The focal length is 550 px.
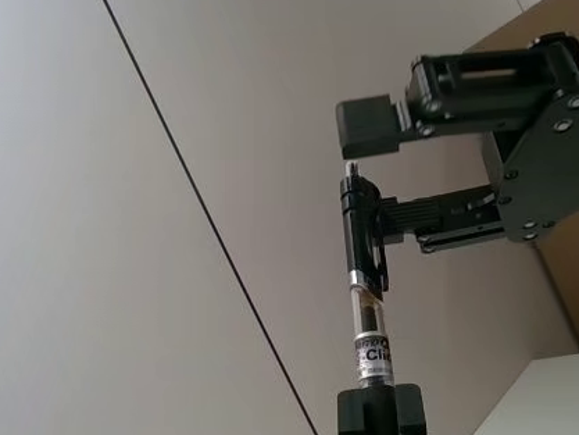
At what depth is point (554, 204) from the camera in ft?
0.718

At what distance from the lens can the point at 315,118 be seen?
2.359 ft

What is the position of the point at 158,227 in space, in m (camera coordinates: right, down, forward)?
(-0.127, 0.010, 0.558)

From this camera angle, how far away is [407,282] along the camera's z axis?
74.3 cm

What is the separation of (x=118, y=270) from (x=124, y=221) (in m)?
0.048

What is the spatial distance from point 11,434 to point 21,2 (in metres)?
0.380

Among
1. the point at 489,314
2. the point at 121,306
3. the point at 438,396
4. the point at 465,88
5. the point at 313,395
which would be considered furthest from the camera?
the point at 489,314

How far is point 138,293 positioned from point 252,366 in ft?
0.453

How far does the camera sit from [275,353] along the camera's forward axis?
1.948 ft

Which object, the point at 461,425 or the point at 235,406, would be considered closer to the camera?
the point at 235,406

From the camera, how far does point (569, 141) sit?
0.187m

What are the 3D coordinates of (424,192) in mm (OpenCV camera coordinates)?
(205, -38, 814)

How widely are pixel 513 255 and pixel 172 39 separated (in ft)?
2.123

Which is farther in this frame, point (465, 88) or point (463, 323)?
point (463, 323)

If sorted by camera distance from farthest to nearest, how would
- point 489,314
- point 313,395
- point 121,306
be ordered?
1. point 489,314
2. point 313,395
3. point 121,306

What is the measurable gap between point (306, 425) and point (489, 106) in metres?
0.491

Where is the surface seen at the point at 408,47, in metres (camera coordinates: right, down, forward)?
(0.196, -0.277, 0.877)

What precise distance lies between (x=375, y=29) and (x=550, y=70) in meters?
0.707

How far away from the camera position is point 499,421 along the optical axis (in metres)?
0.743

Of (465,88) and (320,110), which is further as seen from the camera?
(320,110)

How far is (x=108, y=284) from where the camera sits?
0.515 meters

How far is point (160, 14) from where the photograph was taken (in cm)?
62.0

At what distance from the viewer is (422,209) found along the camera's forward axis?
0.232m
